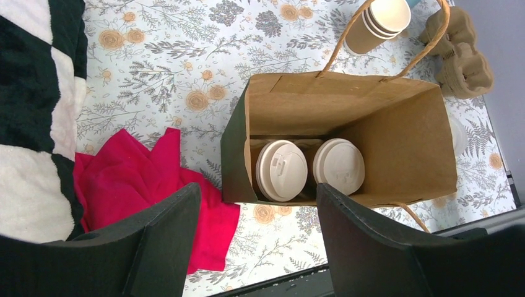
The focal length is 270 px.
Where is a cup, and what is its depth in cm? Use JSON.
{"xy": [279, 170], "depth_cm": 36.7}
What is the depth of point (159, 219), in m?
0.091
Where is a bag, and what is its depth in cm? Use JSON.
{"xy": [381, 111], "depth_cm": 36.3}
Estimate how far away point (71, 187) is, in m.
0.334
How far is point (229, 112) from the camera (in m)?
0.498
